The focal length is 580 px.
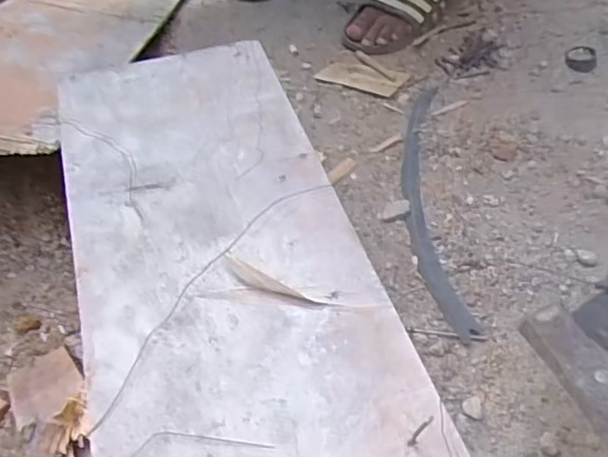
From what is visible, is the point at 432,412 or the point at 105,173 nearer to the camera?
the point at 432,412

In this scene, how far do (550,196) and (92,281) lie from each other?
478 millimetres

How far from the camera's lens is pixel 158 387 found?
1.406 feet

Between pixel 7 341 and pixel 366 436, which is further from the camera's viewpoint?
pixel 7 341

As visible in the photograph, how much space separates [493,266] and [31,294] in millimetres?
496

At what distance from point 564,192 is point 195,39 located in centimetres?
69.8

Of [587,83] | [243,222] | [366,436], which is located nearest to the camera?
[366,436]

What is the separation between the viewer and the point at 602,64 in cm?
77.4

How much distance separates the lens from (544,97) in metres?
0.753

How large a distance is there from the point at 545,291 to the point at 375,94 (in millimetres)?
379

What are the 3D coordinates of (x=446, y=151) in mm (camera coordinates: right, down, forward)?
(172, -93, 702)

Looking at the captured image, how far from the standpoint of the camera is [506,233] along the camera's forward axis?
23.58 inches

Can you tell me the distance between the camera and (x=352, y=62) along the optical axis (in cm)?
87.0

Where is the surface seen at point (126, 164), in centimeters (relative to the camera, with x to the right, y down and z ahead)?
(-17.7, -6.4, 58.1)

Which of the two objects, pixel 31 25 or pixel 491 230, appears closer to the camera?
pixel 491 230

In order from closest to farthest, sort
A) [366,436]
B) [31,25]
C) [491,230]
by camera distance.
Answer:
1. [366,436]
2. [491,230]
3. [31,25]

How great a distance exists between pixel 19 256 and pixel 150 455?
0.395m

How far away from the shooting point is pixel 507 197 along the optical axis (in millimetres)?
638

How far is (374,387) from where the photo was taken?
16.66 inches

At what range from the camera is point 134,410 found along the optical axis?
1.369 ft

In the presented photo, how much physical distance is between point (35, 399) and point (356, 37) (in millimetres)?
670

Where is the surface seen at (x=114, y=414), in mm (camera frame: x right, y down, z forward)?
(-136, 133, 416)

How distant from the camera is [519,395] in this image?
479 mm
